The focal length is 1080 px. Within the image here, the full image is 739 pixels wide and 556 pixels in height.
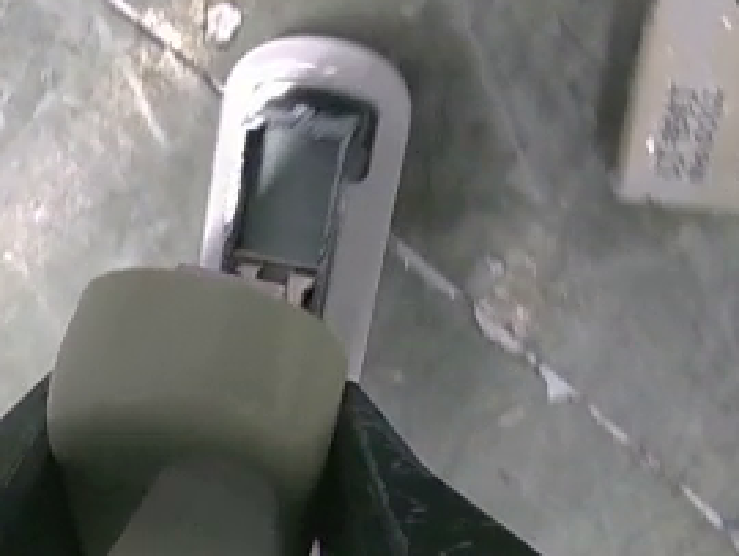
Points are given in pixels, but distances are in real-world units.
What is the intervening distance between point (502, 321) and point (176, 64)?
0.070 metres

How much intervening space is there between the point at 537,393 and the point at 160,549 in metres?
0.097

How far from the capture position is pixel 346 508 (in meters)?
0.105

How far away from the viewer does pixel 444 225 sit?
0.600 ft

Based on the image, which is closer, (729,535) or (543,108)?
(543,108)

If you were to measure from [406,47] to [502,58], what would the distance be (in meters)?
0.015

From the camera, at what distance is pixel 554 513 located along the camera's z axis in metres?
0.198

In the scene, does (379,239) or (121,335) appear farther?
(379,239)

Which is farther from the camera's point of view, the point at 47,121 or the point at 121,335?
the point at 47,121

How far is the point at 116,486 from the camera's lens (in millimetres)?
102

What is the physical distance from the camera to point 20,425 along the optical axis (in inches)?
4.58

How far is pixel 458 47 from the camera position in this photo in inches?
6.87

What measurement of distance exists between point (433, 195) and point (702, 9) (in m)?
0.050

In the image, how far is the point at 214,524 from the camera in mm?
104

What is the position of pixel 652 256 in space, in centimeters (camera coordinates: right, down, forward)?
(4.7, -0.4, 18.3)

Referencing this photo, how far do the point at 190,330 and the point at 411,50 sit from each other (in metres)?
0.087

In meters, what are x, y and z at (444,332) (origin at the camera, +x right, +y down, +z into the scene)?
(0.013, 0.009, 0.188)

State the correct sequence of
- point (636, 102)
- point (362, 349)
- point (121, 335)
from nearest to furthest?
point (121, 335), point (636, 102), point (362, 349)

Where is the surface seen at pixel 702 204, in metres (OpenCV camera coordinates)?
(0.049, -0.011, 0.164)

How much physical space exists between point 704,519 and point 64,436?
0.129m

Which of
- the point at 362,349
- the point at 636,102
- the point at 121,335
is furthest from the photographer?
the point at 362,349

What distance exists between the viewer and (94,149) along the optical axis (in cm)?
18.1

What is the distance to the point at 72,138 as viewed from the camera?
7.09 inches
